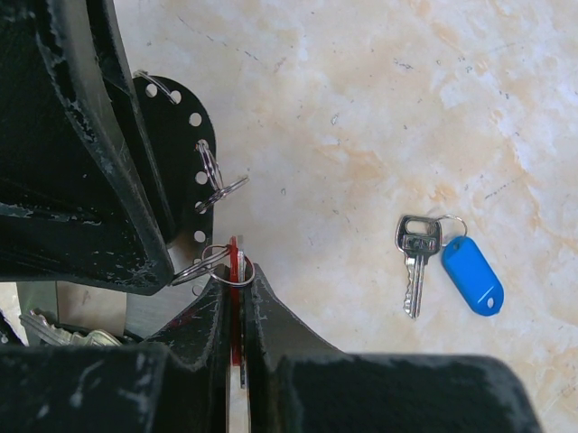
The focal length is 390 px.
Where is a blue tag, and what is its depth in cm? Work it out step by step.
Pixel: (465, 263)
Edge pixels: (456, 287), (489, 267)
Size in pixels = √((489 − 456)² + (287 − 267)²) = 39 px
True size ≈ 2.1 cm
Distance from the camera = focal length × true size ÷ size in pixels = 390 × 2.1 ÷ 39 = 21.0 cm
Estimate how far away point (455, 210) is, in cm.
21.0
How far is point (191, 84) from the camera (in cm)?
18.5
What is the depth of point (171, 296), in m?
0.174
